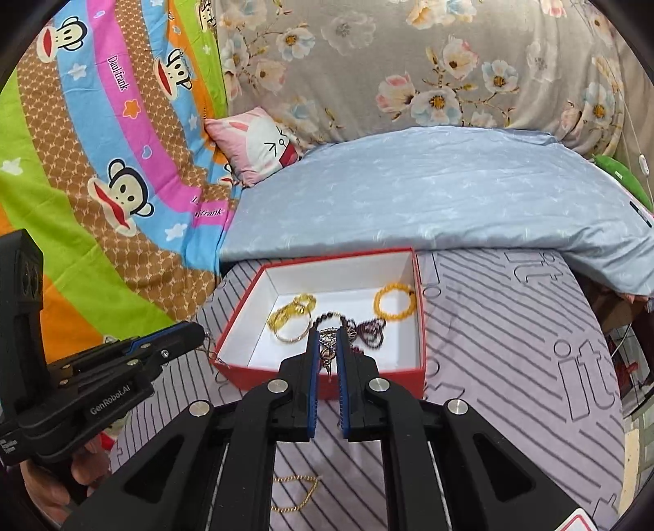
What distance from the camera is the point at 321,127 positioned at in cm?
103.1

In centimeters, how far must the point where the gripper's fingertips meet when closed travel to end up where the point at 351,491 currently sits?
16.9

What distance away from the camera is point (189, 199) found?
2.081 ft

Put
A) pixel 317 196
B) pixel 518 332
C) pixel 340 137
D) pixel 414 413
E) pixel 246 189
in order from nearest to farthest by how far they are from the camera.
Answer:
1. pixel 414 413
2. pixel 518 332
3. pixel 317 196
4. pixel 246 189
5. pixel 340 137

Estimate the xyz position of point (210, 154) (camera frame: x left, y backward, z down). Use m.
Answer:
(0.450, -0.811, -0.460)

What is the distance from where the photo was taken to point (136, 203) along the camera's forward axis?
0.482 metres

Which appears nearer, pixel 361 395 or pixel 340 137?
pixel 361 395

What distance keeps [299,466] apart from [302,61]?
4.077 feet

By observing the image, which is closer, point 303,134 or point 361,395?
point 361,395

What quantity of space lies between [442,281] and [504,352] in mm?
144

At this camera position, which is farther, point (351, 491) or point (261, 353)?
point (261, 353)

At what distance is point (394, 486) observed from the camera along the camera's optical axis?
0.042 meters

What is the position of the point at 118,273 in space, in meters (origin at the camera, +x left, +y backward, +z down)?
(0.417, -0.376, -0.004)

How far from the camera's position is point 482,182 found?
49.0 centimetres

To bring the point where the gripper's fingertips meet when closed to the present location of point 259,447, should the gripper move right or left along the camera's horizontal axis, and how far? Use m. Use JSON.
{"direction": "left", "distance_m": 0.019}

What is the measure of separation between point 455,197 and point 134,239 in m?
0.704

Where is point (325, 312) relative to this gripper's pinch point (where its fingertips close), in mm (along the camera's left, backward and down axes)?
(5, -232, 18)

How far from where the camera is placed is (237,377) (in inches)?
10.28

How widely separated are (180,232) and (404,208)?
0.525 meters

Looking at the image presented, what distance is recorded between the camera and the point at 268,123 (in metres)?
0.965

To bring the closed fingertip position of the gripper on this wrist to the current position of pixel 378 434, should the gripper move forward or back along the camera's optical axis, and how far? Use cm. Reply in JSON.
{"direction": "back", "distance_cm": 6.1}

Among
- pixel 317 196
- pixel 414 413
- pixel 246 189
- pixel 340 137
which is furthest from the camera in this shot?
pixel 340 137

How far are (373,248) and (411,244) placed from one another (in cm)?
6.6

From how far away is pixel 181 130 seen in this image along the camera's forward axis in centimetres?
63.3

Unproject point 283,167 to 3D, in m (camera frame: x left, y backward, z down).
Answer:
(0.192, -1.014, -0.465)

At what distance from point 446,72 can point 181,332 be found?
1157mm

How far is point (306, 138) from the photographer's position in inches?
42.79
